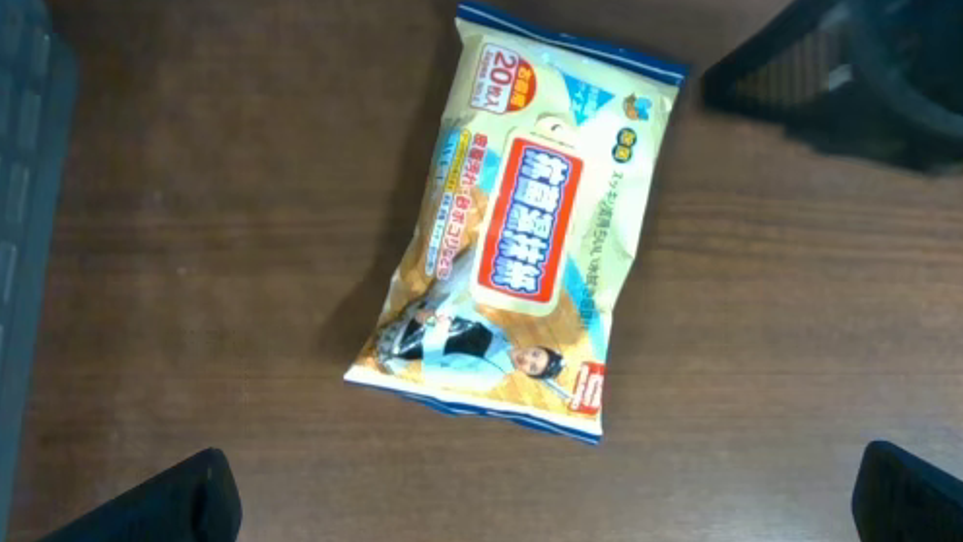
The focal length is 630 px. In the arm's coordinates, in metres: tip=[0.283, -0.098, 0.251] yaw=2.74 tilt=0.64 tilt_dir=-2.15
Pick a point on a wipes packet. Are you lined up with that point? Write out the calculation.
Wipes packet: at (486, 346)
Where the gripper would land if lowered vertically: (490, 402)
Offset right in the picture: about -0.002 m
Offset up in the picture: about 0.028 m
Picture right, in the arm's axes = (cos(yaw), sin(yaw)) = (cos(2.74), sin(2.74)) = (-0.920, 0.391)
Picture up, in the arm's axes = (-sin(yaw), cos(yaw)) = (-0.391, -0.920)
Move = offset right * picture right + offset up * picture up = -0.002 * (-0.920, 0.391) + 0.028 * (-0.391, -0.920) = (-0.009, -0.027) m
Target = tip + move = (0.283, -0.098) + (-0.009, -0.027) = (0.274, -0.125) m
Length of the move = sqrt((-0.009)^2 + (-0.027)^2) = 0.028 m
Lined up (within 0.02 m)? 0.028 >= 0.02, so no
